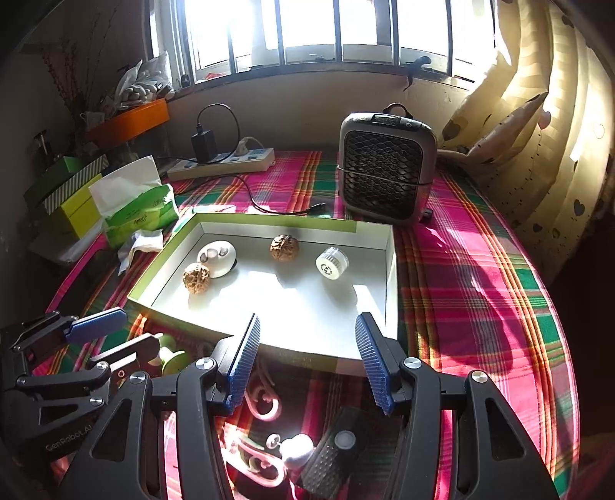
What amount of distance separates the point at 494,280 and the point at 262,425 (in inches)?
10.76

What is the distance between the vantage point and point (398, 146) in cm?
21.5

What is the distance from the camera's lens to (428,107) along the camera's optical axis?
42.4 centimetres

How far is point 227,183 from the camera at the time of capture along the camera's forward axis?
0.416m

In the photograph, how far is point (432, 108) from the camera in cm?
42.3

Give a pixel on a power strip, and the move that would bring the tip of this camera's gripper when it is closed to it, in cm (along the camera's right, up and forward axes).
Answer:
(227, 162), offset (-16.1, 23.4, 31.1)

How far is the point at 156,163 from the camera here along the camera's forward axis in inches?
21.83

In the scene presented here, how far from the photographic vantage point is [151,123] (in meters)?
0.460

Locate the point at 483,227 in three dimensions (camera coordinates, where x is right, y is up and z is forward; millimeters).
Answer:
(265, 45, 277)

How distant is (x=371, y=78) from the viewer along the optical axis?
0.414m

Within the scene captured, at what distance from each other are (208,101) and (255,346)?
2.170ft

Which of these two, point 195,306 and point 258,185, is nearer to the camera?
point 195,306

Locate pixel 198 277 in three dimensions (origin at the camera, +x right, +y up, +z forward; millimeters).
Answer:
(-104, -19, 213)

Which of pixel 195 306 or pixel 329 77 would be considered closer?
pixel 195 306

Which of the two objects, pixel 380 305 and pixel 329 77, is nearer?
pixel 380 305

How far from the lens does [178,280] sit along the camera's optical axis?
0.240 m

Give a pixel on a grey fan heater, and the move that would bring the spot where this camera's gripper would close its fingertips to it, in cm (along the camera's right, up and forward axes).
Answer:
(386, 169), offset (9.0, 13.5, 11.1)

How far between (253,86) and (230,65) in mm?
102

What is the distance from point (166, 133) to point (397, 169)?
26.92 inches

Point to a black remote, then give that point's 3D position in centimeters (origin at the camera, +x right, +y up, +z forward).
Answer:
(334, 458), at (1.7, -11.8, 10.1)
